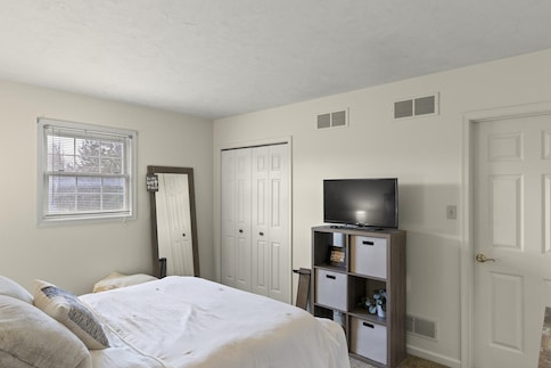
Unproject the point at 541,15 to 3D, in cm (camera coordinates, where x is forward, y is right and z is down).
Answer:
(201, 154, -98)

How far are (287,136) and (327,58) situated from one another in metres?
1.52

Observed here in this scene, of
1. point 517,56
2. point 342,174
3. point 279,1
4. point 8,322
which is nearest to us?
point 8,322

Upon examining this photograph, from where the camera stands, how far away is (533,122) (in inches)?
105

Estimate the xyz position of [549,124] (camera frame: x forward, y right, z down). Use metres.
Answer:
(2.60, 2.03, -0.44)

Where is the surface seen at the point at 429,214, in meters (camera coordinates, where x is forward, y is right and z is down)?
(3.09, 1.36, 0.27)

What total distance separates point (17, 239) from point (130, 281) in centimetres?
110

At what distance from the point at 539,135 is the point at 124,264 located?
4.14 meters

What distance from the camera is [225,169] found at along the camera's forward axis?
189 inches

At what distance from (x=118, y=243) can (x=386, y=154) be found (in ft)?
10.0

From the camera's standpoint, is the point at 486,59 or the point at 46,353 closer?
the point at 46,353

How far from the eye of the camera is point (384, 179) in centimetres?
310

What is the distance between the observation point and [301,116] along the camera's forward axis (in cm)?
398

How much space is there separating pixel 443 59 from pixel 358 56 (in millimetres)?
683

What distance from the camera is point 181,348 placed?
172 centimetres

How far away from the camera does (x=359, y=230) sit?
3149mm

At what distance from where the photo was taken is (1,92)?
3049 mm

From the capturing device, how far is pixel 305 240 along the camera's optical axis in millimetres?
3971

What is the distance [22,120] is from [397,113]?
3.57 metres

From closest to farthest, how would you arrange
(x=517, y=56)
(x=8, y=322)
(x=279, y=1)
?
1. (x=8, y=322)
2. (x=279, y=1)
3. (x=517, y=56)

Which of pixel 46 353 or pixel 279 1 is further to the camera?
pixel 279 1

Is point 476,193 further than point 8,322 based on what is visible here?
Yes

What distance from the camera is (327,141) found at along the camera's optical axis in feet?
12.4
